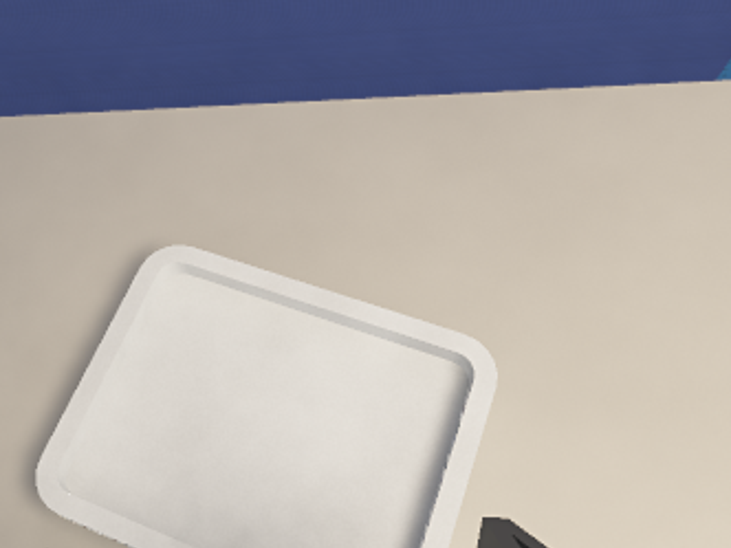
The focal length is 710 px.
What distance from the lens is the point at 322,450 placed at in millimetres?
203

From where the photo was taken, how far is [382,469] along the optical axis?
0.663 feet

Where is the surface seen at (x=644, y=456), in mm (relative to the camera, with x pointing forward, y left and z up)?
(214, -77, -53)

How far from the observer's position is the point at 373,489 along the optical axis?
199 millimetres

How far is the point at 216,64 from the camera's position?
70.6cm

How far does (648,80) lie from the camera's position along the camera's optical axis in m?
0.79

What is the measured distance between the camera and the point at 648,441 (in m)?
0.22

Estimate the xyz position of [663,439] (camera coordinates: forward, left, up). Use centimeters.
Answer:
(21.7, -8.3, -4.8)

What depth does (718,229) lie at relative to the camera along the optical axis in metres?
0.25

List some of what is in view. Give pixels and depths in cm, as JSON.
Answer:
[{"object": "tray", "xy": [276, 443], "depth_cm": 20.3}]

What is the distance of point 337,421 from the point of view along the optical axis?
208 millimetres
